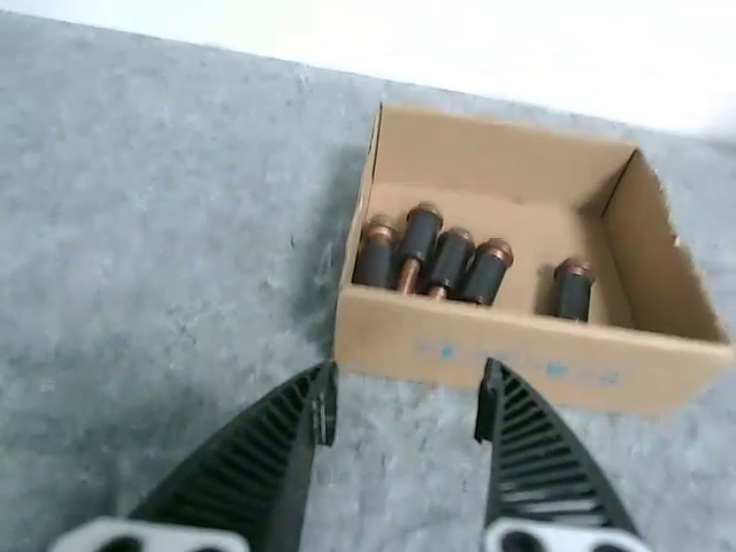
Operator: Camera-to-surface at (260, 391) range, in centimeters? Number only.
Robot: 21.4
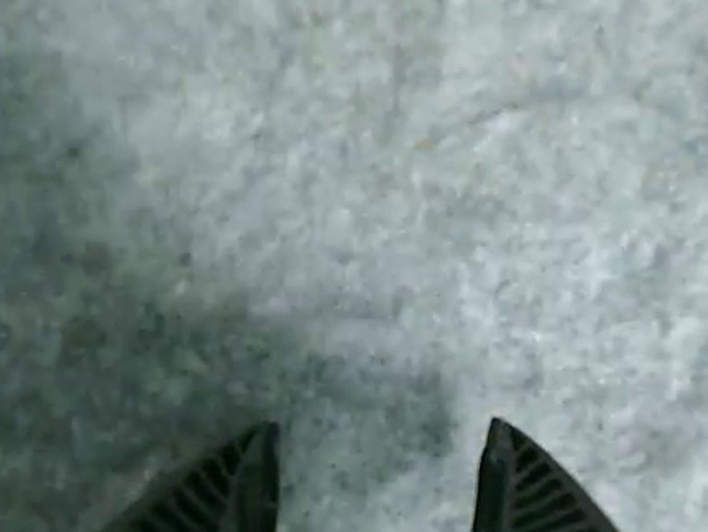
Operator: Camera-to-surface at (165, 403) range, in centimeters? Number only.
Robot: 12.9
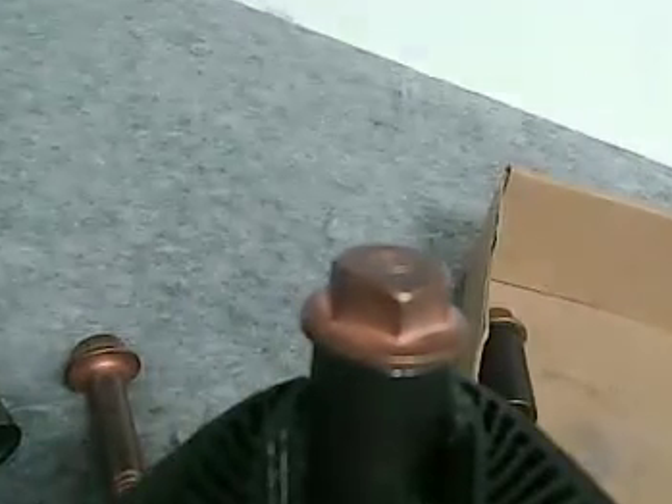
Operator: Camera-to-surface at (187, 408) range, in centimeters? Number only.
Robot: 26.1
